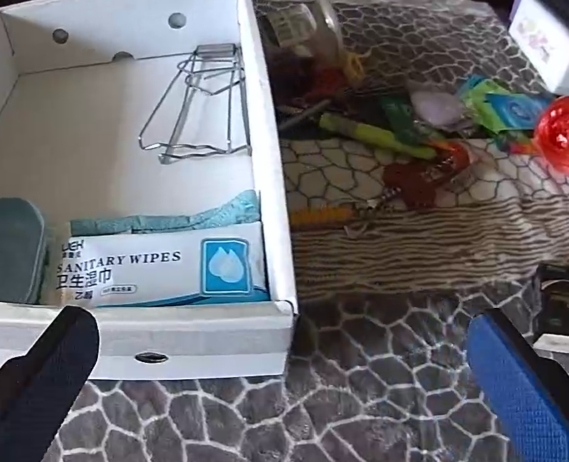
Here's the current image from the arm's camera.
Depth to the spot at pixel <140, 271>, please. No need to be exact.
about 11 in
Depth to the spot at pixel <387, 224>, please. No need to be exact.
about 15 in
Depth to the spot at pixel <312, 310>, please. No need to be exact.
about 13 in
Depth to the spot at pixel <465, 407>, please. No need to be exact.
about 11 in
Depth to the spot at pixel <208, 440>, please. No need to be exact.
about 10 in
